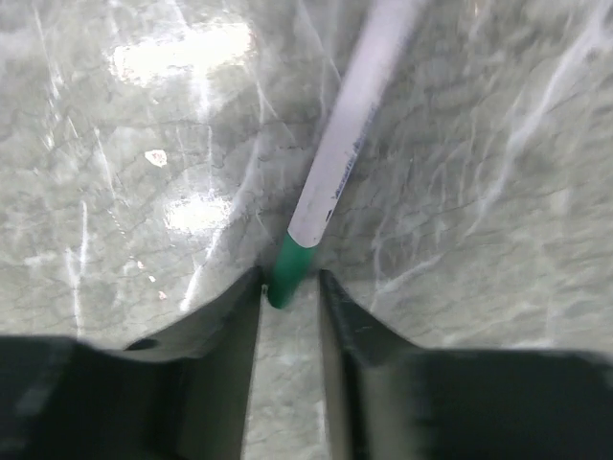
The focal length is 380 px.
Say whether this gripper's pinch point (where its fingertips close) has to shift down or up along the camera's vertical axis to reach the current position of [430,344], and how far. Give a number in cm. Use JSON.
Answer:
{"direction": "down", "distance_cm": 3.4}

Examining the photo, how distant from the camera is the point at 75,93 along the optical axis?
11.8cm

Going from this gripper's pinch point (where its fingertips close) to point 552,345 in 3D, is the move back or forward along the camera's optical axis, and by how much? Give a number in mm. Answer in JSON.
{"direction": "forward", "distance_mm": 25}

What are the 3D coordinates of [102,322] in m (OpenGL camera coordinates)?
(-0.088, -0.039, -0.161)

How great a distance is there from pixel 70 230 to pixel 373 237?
0.12 metres

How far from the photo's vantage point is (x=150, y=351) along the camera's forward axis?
68mm

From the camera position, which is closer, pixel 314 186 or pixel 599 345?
pixel 314 186

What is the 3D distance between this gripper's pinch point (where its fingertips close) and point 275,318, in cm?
2.5

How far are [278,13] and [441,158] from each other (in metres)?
0.07

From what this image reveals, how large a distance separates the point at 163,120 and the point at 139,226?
42 millimetres

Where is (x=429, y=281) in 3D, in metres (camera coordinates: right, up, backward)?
(0.052, -0.020, -0.155)

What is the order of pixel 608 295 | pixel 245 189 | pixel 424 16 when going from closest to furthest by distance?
pixel 424 16 < pixel 245 189 < pixel 608 295

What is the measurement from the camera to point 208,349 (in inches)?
2.79

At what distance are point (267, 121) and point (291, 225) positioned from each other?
38 millimetres

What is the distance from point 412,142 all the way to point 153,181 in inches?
3.60

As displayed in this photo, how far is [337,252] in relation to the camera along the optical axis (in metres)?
0.15

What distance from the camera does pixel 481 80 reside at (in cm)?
11.9

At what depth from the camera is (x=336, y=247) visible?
0.15 m

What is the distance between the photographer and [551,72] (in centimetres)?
11.9

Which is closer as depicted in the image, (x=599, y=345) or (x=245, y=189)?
(x=245, y=189)

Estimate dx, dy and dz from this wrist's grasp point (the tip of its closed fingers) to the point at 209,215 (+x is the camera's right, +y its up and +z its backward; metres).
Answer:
(-0.030, 0.024, 0.010)

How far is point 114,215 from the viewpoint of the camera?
13.8 centimetres

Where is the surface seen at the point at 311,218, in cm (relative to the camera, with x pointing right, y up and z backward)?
(0.2, 0.5, -13.2)

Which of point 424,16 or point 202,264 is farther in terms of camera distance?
point 202,264

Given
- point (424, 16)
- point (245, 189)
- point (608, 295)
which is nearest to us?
point (424, 16)

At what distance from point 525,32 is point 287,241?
101 millimetres

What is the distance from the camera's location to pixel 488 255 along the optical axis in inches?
5.92
